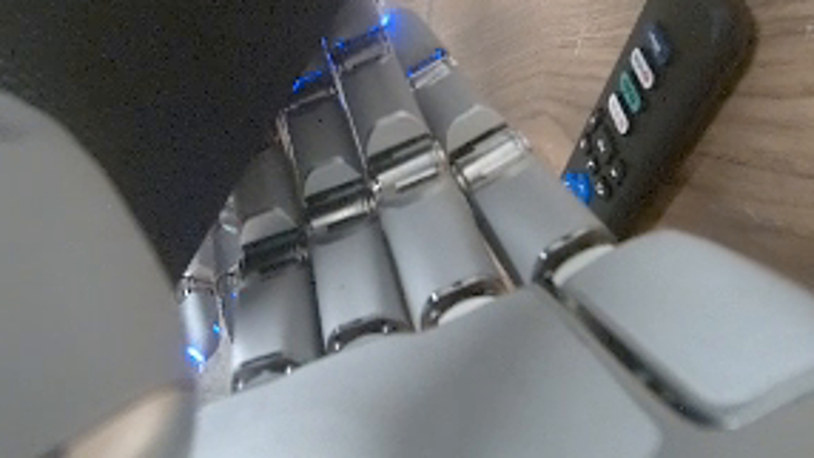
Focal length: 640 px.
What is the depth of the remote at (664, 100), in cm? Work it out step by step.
Actual span ~ 3.5 cm
Endpoints: (612, 74), (706, 122)
Apparent span = sqrt((706 - 612)**2 + (122 - 74)**2) = 106 px
Distance = focal length * actual span / apparent span = 640 * 3.5 / 106 = 21.1 cm
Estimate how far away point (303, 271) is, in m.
0.103
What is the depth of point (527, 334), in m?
0.069
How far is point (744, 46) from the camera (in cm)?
19.0
